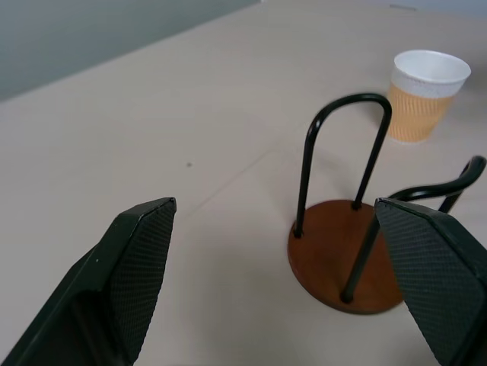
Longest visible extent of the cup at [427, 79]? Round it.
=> approximately 4 inches
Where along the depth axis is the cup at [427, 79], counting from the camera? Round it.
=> approximately 11 inches
